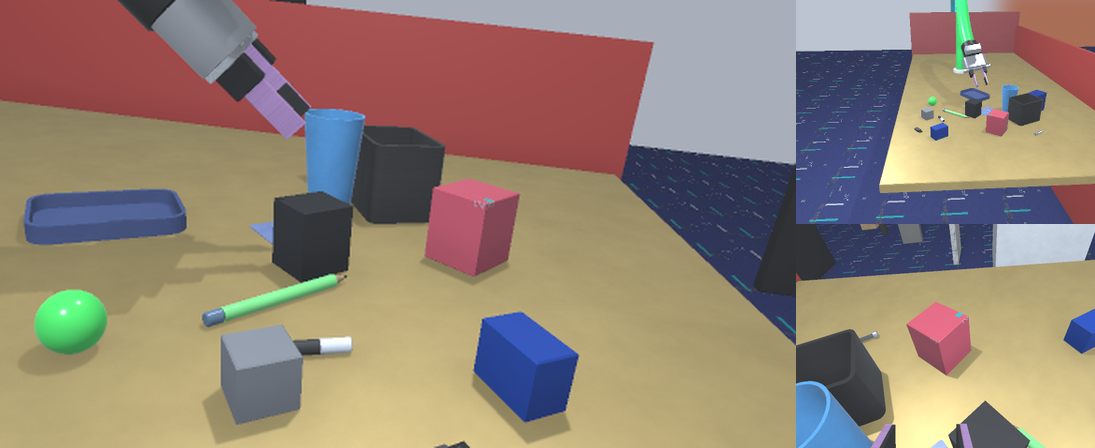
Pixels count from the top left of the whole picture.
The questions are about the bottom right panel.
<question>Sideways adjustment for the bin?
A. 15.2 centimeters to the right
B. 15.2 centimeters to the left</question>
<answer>B</answer>
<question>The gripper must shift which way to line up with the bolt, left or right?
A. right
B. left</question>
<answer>B</answer>
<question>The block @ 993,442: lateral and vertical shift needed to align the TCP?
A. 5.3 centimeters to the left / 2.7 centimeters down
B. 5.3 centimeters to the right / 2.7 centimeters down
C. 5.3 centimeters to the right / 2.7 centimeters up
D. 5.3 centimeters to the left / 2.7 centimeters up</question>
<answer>B</answer>
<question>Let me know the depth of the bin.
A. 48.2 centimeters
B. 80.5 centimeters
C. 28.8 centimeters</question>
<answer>C</answer>
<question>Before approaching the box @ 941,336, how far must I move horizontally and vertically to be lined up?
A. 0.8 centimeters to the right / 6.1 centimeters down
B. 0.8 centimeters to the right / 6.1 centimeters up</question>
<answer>B</answer>
